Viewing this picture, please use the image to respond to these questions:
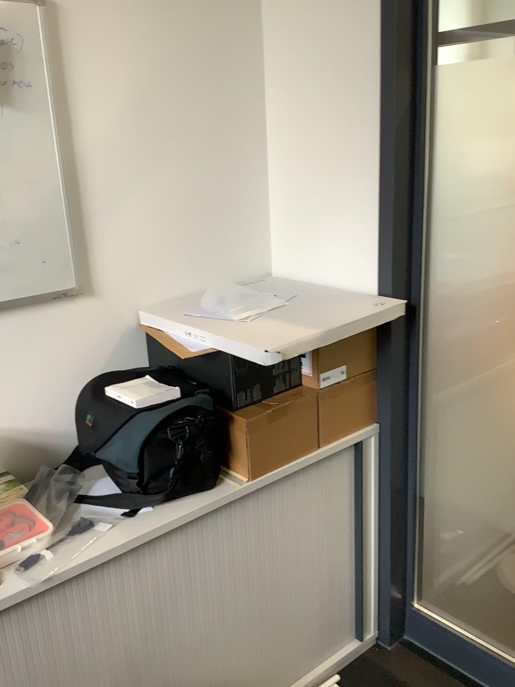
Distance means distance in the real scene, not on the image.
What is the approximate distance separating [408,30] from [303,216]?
58 cm

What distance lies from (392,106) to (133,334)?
0.92 m

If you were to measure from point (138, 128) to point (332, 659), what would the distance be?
1.67m

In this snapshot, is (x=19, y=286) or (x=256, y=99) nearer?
(x=19, y=286)

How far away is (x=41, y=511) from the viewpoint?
154 cm

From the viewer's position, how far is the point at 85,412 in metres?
1.60

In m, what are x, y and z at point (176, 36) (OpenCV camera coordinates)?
(-0.22, -0.83, 1.81)

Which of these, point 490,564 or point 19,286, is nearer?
point 19,286

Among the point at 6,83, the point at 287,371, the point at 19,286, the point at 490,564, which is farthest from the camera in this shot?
the point at 490,564

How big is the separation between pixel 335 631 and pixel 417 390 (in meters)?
0.80

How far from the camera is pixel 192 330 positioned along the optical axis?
167 cm

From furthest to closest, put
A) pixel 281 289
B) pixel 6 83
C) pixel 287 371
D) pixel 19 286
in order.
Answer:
1. pixel 281 289
2. pixel 287 371
3. pixel 19 286
4. pixel 6 83

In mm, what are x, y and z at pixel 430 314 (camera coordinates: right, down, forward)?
(513, -85, 2015)

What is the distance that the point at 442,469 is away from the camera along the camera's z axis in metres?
2.52

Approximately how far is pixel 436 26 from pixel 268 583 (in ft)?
5.87

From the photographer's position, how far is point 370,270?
189 cm

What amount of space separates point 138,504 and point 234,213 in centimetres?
94

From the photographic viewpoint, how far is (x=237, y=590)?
1.78 metres

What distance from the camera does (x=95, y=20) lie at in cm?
164

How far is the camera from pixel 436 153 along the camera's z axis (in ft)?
5.92

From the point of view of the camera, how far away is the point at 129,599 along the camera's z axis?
1.53m

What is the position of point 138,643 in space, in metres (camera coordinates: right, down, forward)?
(-0.28, 0.71, 1.58)

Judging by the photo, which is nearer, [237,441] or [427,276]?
[237,441]
